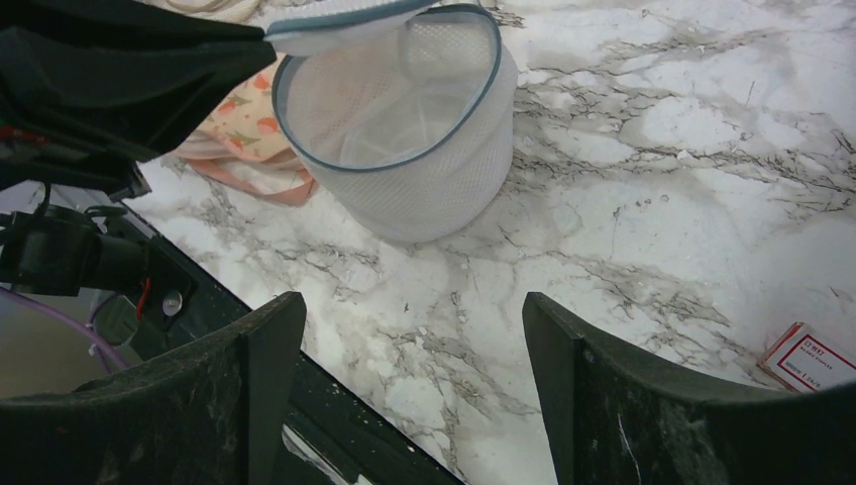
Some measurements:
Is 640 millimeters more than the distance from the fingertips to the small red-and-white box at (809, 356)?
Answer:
Yes
